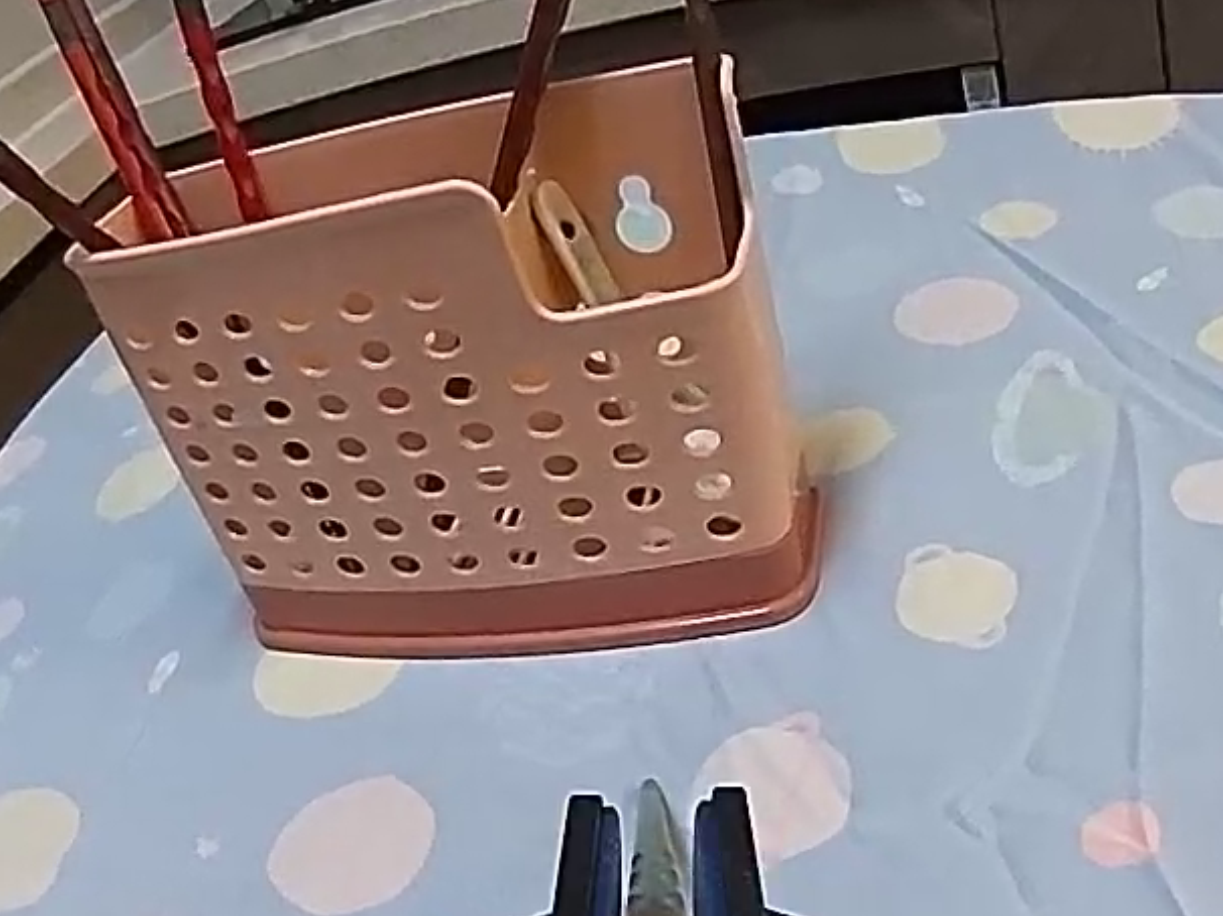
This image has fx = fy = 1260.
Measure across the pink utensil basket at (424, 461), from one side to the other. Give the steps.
Actual size ≈ 16.0 cm
Opposite edges: (390, 119), (498, 653)
Apparent size = √((498 - 390)² + (653 - 119)²) = 545 px
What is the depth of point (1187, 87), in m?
0.81
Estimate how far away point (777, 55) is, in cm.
84.2
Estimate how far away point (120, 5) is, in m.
1.12
